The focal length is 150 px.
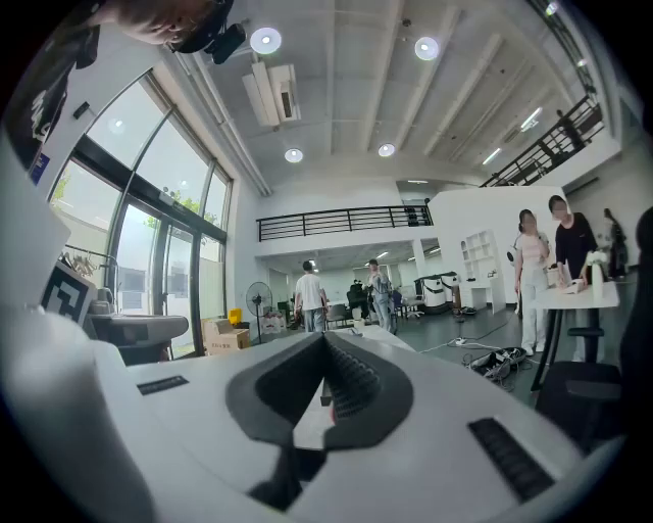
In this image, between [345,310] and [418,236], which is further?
[418,236]

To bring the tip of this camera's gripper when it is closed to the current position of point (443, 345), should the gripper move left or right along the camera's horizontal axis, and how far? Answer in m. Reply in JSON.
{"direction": "right", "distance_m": 1.720}

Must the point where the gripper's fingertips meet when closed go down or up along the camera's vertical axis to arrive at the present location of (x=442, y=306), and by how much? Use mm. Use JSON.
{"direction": "down", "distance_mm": 1228}

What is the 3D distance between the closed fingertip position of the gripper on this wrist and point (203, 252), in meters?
3.784

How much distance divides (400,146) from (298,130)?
3.730 m

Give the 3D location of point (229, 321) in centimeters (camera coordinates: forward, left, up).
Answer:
(258.4, 190.8, -125.2)

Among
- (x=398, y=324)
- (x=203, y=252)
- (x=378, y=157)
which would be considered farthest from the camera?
(x=378, y=157)

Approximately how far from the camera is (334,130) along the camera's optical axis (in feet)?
13.837

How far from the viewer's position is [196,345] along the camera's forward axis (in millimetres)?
1987

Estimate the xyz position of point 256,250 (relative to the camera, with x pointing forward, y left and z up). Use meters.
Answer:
(4.543, 2.179, 0.215)

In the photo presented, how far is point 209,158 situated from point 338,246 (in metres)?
4.200

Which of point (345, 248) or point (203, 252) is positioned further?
point (345, 248)

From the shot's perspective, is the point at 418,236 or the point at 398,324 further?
the point at 418,236

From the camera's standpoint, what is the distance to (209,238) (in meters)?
2.957

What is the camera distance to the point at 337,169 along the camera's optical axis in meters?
5.147

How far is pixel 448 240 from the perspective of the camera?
3761 millimetres

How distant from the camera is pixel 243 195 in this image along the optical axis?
3917 millimetres

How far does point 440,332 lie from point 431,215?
12.705 ft

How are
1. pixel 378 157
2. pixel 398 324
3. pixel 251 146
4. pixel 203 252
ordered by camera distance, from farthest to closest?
pixel 378 157
pixel 251 146
pixel 398 324
pixel 203 252

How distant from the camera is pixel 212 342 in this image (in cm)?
210.5

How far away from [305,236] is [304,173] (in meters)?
2.509

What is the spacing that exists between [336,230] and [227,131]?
3.991 metres

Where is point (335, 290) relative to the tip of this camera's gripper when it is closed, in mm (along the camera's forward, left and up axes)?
(7304, -453, -1573)

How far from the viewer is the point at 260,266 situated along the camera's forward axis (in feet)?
15.814

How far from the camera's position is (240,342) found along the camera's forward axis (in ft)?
7.224

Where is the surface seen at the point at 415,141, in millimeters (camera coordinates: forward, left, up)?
(4433, -3372, 4370)

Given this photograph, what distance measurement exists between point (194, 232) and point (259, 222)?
2.585 meters
